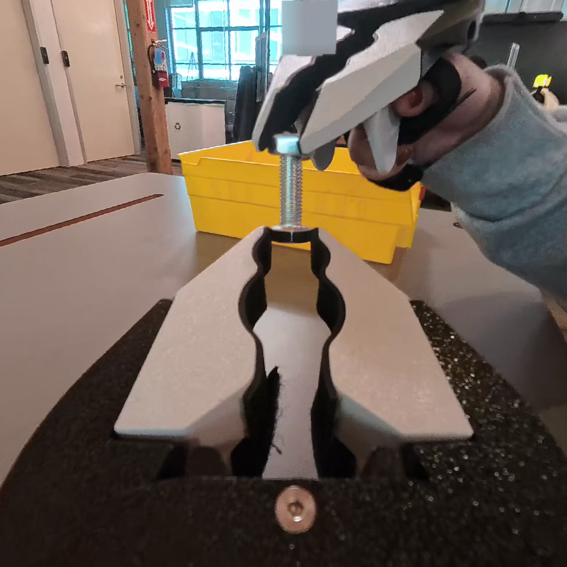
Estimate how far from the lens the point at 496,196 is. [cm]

Roughly 22.0 cm

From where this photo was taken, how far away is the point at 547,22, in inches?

Roughly 158.7 in

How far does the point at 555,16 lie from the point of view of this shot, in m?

Roughly 3.940 m

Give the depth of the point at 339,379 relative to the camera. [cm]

Roughly 7.4 cm

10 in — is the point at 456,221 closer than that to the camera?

No

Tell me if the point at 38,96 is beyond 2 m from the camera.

Yes

